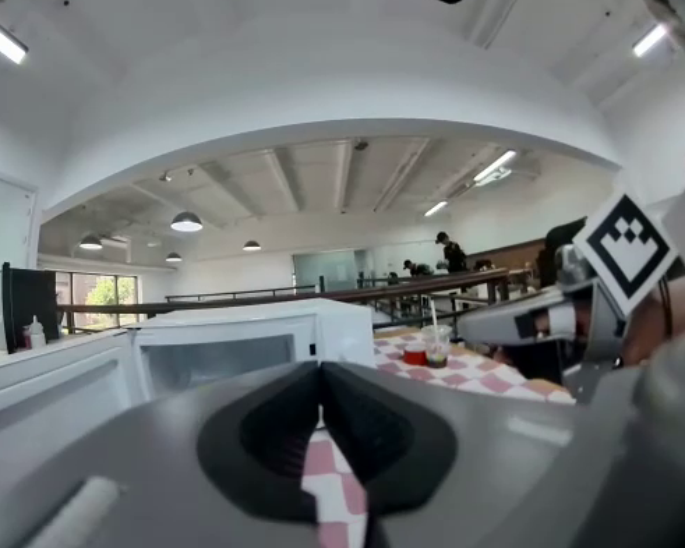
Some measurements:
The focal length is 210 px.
ok so pixel (169, 154) and pixel (507, 255), which one is further away from the camera in this shot pixel (507, 255)
Give me the range from the camera to pixel (327, 446). Measure in metres. Just the number. 0.342
Please determine whether pixel (233, 286) is closer to the camera than pixel (449, 148). Yes or no? no
Measure how far pixel (169, 154) and pixel (327, 446) are from each other. Measure in metres. Just the number. 1.921
Distance of pixel (136, 388) from camera < 0.11 meters? Yes or no? no
Estimate how far from the lens pixel (166, 123) is. Measure in metres. Just the number. 1.093
